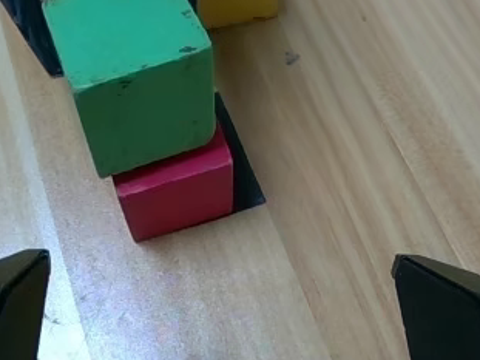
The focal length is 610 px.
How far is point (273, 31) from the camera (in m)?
0.27
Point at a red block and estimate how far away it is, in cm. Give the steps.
Position in the image: (184, 190)
Edge pixels: (122, 210), (232, 166)
Size in pixels = sqrt((232 - 122)**2 + (210 - 166)**2) = 118 px
Physical size ~ 4.0 cm
Depth = focal length * physical size / size in pixels = 610 * 4.0 / 118 = 20.7 cm
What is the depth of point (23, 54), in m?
0.28
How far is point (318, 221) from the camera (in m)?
0.23
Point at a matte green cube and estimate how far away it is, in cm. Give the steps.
Position in the image: (133, 42)
Edge pixels: (73, 89), (211, 43)
Size in pixels = sqrt((211 - 73)**2 + (89 - 43)**2) = 145 px
Physical size ~ 3.9 cm
Depth = focal length * physical size / size in pixels = 610 * 3.9 / 145 = 16.4 cm
